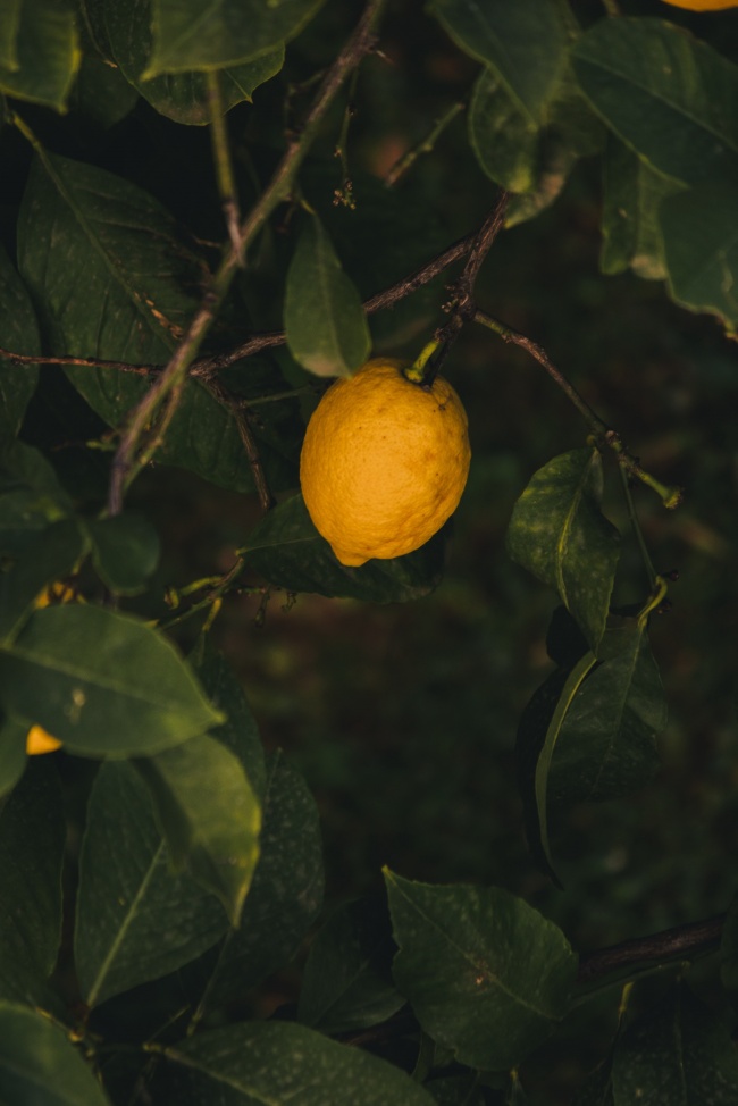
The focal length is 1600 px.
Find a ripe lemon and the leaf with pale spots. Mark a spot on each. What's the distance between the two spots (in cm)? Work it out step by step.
Ripe lemon: pixel (384, 462), depth ≈ 61.2 cm
Leaf with pale spots: pixel (569, 537), depth ≈ 62.9 cm
Difference in the image plane ≈ 7.8 cm
Depth difference = 62.9 - 61.2 = 1.7 cm
Distance = √(difference in the image plane² + depth difference²) = √(7.8² + 1.7²) = 8.0 cm
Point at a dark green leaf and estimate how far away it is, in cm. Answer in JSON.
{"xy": [123, 302], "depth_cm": 65.8}
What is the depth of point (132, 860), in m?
0.605
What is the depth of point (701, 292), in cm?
49.6
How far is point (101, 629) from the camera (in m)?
0.489
